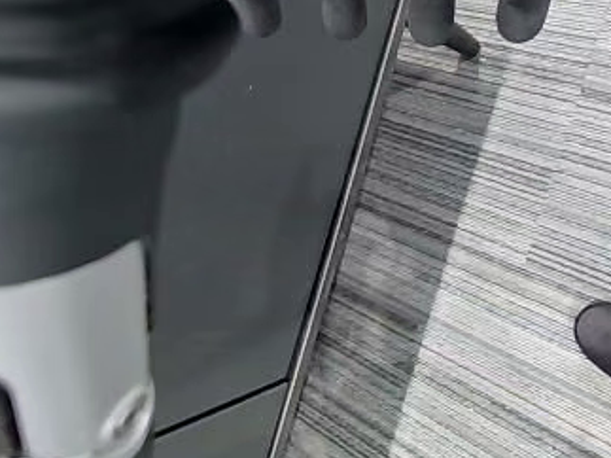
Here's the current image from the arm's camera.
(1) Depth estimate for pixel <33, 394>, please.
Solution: Roughly 0.075 meters.
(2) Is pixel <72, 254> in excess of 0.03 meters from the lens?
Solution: Yes.
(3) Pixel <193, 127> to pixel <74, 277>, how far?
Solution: Roughly 0.311 meters.
